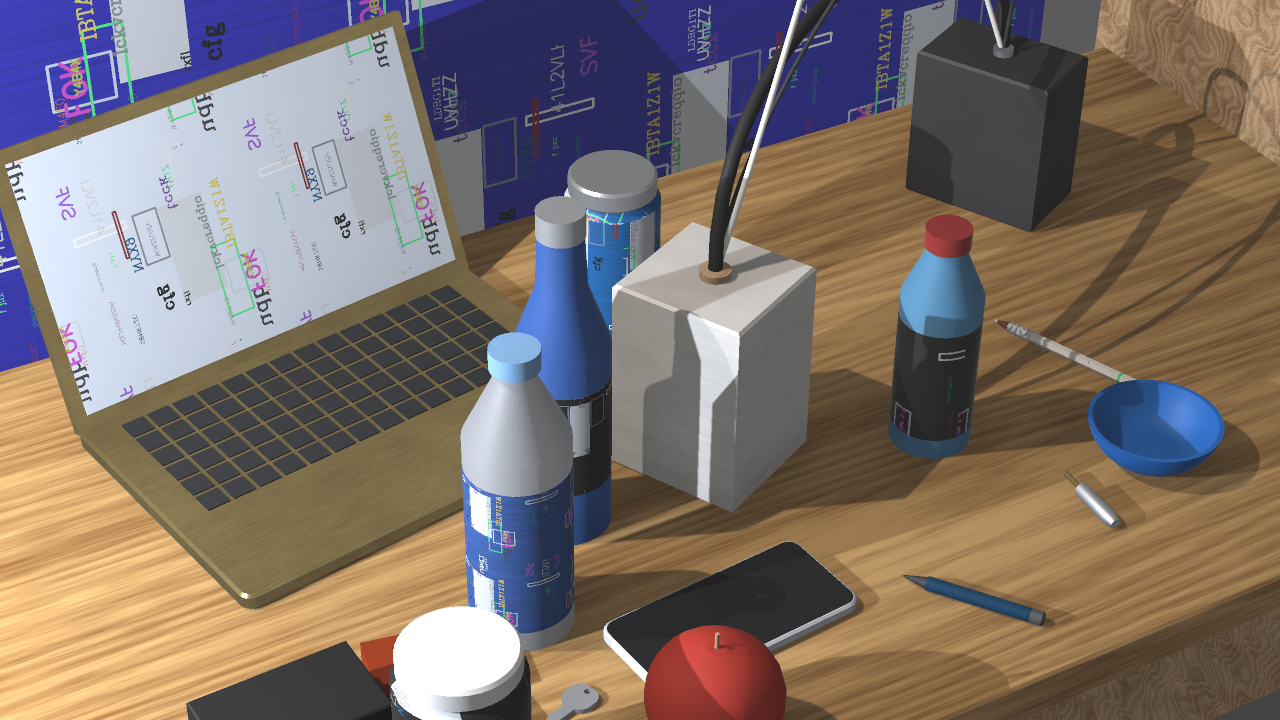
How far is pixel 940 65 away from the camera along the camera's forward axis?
177.6 centimetres

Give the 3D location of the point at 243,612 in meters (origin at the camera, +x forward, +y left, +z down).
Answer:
(1.461, 0.240, 0.153)

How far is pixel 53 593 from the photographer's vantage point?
1473 millimetres

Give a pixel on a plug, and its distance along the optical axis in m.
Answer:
[1094,502], 1.538 m

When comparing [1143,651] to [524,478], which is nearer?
[524,478]

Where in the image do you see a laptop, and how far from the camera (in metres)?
[263,305], 1.648 metres

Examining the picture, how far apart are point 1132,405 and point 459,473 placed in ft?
1.479

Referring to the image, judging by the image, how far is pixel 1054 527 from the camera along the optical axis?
60.30 inches

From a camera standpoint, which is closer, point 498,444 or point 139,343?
point 498,444

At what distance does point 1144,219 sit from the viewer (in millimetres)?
1823

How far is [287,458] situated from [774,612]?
13.36 inches

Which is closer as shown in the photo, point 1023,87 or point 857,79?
point 1023,87

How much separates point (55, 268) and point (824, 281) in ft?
1.797

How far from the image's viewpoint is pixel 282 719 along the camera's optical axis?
4.283 feet

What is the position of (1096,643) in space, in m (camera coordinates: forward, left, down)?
(1.445, -0.274, 0.170)

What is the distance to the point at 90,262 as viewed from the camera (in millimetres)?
1570

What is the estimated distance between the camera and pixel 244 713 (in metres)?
1.309

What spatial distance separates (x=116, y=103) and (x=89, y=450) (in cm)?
27.8

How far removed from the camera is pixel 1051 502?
5.091 ft
